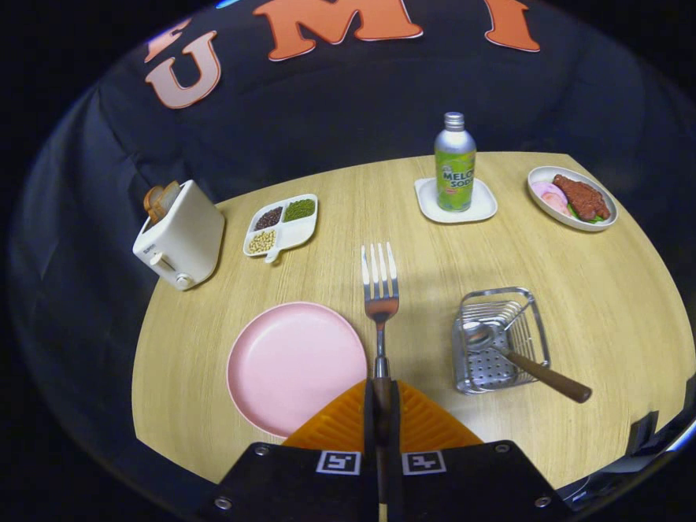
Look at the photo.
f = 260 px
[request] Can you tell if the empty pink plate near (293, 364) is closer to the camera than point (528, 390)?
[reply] No
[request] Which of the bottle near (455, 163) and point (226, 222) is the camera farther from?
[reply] Point (226, 222)
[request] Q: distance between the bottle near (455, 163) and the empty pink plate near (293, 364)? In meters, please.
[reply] 0.384m
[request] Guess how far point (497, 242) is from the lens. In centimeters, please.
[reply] 34.3cm
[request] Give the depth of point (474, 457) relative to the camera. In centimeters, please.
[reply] 5.0cm
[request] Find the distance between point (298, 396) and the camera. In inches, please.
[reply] 11.0in
